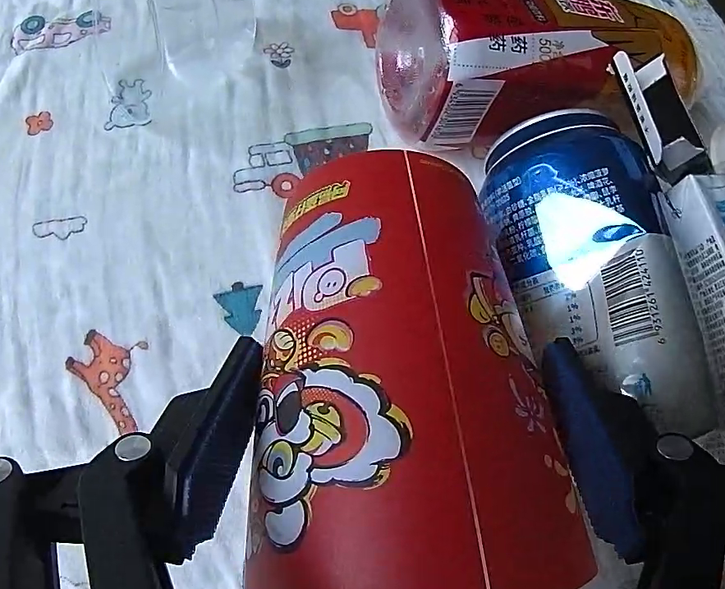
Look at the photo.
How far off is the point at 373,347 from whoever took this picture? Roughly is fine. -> 9 centimetres
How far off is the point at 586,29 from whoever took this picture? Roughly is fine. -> 15 centimetres
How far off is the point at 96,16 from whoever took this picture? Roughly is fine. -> 19 centimetres
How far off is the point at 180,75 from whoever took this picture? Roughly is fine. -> 18 centimetres
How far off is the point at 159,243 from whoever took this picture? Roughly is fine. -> 16 centimetres
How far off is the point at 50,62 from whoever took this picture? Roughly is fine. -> 17 centimetres
